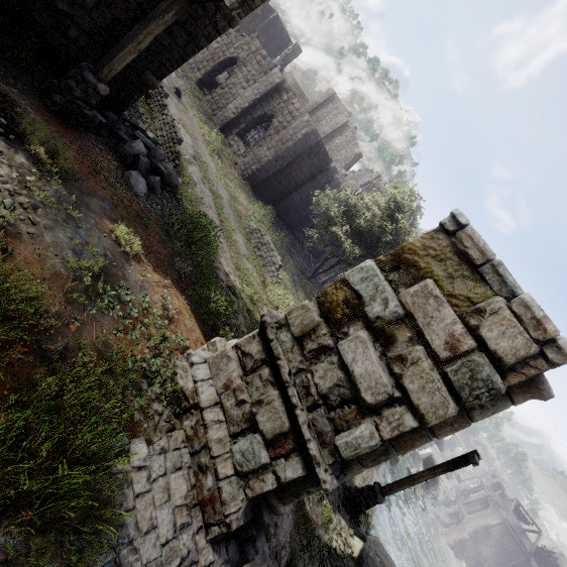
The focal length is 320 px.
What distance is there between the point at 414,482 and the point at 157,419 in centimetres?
965

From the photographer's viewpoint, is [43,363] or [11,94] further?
[11,94]

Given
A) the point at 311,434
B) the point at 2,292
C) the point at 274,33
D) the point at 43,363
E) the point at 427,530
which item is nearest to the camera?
the point at 2,292

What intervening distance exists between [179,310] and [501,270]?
639 centimetres

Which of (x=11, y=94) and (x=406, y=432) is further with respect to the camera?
(x=11, y=94)

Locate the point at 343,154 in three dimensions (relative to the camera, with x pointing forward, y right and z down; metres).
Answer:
(41.13, 7.88, -16.88)

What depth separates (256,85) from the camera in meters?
22.4

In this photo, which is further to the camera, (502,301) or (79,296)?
(79,296)

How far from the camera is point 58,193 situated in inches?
239

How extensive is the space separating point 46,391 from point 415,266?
5471 millimetres

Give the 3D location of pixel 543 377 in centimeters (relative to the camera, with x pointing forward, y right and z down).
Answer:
(458, 373, 134)

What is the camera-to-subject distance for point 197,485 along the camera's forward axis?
5.77 meters

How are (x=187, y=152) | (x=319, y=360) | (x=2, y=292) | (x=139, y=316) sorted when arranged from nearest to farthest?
(x=2, y=292) → (x=319, y=360) → (x=139, y=316) → (x=187, y=152)

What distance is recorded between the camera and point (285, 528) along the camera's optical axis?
25.8 feet

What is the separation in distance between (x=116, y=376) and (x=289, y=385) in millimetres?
2780

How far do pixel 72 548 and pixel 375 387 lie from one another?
4040 millimetres

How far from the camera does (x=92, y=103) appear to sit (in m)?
7.48

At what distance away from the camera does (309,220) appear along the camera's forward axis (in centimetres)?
3043

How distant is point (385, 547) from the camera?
52.7 ft

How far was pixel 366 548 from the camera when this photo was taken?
429 inches

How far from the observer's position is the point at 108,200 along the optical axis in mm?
7383

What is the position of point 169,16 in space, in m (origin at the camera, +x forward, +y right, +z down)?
(6.72, -2.43, -5.73)

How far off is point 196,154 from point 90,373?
11993 millimetres
